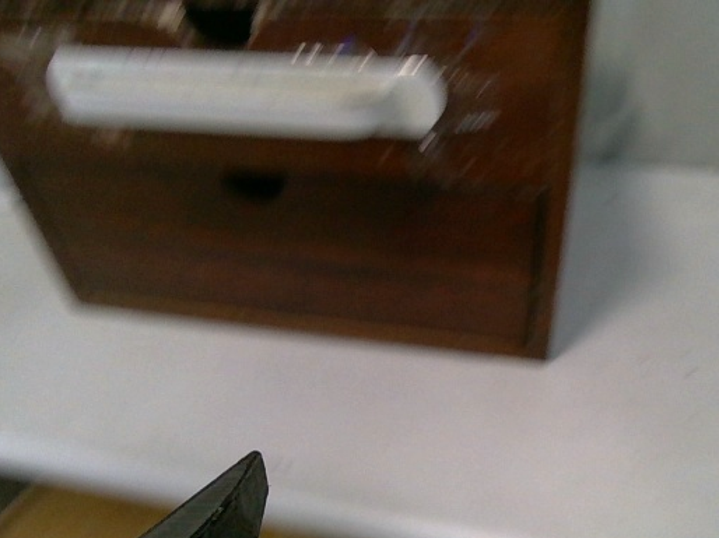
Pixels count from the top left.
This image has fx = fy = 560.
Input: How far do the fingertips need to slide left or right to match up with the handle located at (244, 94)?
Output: left: 4 in
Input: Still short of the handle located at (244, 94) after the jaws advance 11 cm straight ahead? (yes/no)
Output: yes
